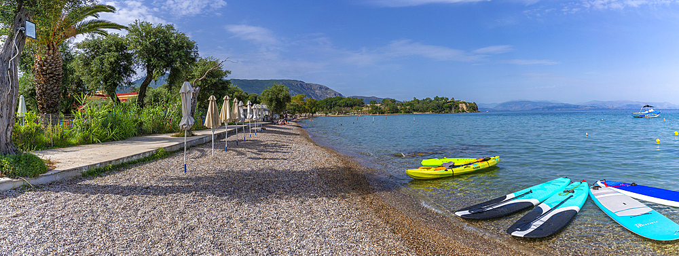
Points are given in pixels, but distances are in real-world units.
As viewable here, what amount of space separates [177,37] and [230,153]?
43.0ft

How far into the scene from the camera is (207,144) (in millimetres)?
14188

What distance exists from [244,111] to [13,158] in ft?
117

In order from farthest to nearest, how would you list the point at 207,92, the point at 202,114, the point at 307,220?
the point at 207,92, the point at 202,114, the point at 307,220

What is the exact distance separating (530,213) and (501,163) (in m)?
7.32

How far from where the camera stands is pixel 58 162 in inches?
279

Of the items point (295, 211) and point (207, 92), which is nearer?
point (295, 211)

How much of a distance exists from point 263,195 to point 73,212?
3138mm

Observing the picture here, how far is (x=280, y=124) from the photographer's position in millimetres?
43719

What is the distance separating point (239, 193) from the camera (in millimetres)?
6359

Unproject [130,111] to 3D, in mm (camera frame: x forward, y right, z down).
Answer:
(15188, -10937, -886)

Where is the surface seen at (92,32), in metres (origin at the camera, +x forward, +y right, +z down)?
(17.05, -14.46, -5.61)

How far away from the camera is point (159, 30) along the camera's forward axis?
64.7ft

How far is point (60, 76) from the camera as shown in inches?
535

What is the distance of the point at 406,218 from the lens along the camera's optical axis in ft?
20.2

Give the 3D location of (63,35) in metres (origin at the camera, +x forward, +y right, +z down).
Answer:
(13.98, -13.27, -4.44)

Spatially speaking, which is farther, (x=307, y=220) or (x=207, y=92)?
(x=207, y=92)

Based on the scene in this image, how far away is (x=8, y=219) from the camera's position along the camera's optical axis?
14.2 ft

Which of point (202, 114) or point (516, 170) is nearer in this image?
point (516, 170)

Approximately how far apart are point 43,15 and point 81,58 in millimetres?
16832

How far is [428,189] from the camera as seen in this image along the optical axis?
8875 mm

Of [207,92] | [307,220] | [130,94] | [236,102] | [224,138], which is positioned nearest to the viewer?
[307,220]

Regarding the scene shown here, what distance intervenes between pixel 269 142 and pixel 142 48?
1067 centimetres
